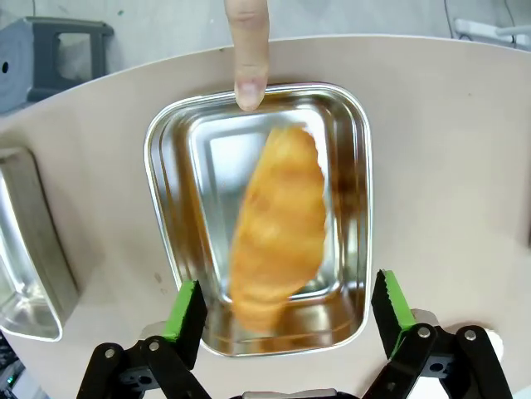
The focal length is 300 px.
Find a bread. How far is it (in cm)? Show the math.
Position in the image: (278, 225)
Edge pixels: (238, 219), (324, 241)
Apparent size = sqrt((324 - 238)**2 + (241 - 219)**2) = 89 px
Actual size ~ 5.3 cm
Depth = focal length * actual size / apparent size = 300 * 5.3 / 89 = 17.9 cm
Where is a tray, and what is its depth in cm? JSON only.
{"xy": [362, 166], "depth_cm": 16.7}
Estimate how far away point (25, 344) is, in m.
0.297
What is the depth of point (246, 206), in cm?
17.5
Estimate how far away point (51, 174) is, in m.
0.218
